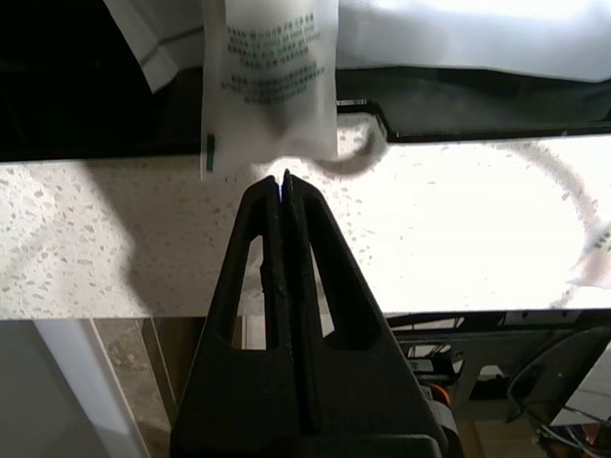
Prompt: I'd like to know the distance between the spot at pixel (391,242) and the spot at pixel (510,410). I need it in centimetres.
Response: 35.3 cm

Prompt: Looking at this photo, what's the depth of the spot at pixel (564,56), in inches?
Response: 5.1 in

